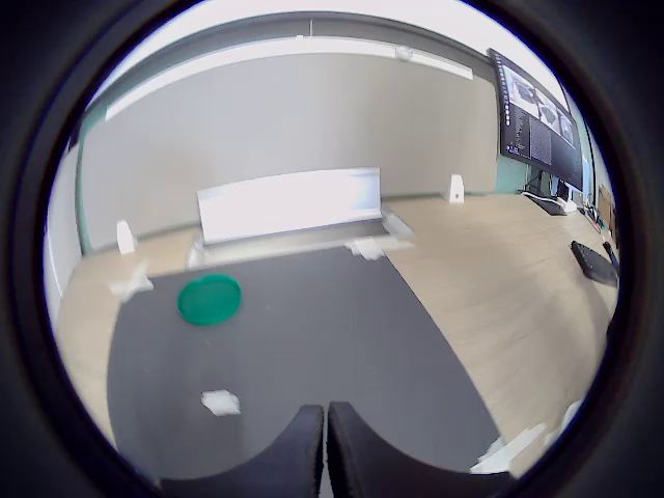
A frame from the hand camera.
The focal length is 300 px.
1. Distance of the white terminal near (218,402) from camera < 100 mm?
No.
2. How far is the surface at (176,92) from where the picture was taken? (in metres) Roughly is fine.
0.31 m.
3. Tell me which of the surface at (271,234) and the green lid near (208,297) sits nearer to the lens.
The green lid near (208,297).
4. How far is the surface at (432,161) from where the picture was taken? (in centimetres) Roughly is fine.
52 cm.
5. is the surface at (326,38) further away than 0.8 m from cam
No.
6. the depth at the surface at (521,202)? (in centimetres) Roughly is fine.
62 cm.
